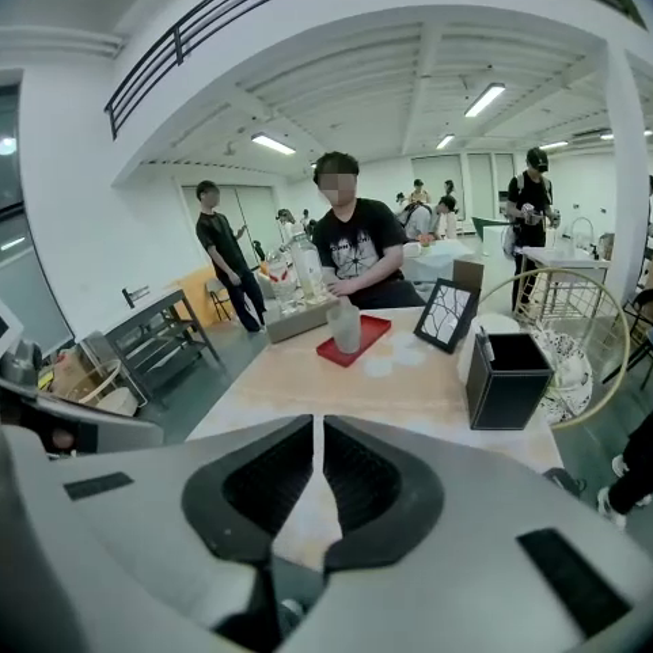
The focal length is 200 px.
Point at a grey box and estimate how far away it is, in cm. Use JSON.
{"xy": [500, 401], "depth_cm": 19.2}
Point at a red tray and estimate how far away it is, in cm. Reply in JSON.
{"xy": [374, 327], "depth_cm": 54.7}
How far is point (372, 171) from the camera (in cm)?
488.9
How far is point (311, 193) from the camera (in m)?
5.004
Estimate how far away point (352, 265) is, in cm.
101.7
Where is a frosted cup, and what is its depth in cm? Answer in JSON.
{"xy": [342, 318], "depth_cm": 44.7}
